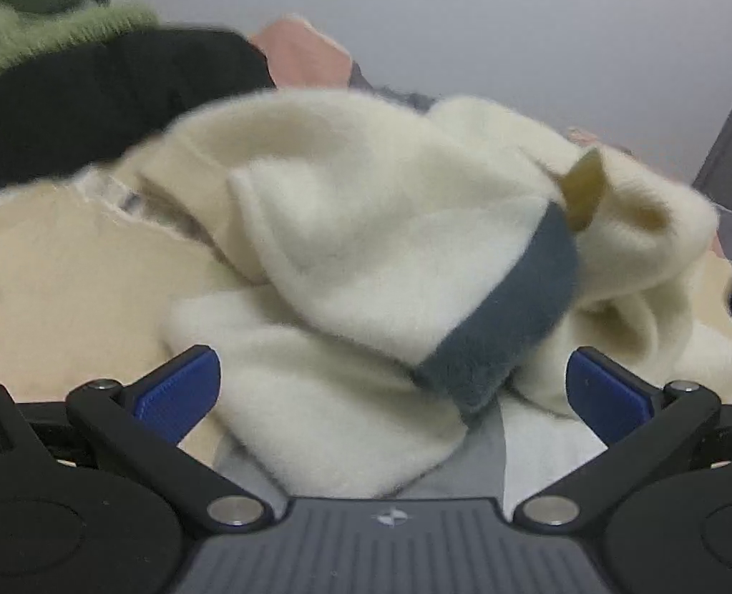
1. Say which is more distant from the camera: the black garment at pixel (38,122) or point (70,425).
the black garment at pixel (38,122)
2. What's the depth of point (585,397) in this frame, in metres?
~0.12 metres
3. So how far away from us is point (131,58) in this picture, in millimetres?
~424 millimetres
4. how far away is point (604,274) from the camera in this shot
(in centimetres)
~29 centimetres
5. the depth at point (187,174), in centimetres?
~36 centimetres
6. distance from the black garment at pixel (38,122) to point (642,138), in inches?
~69 inches
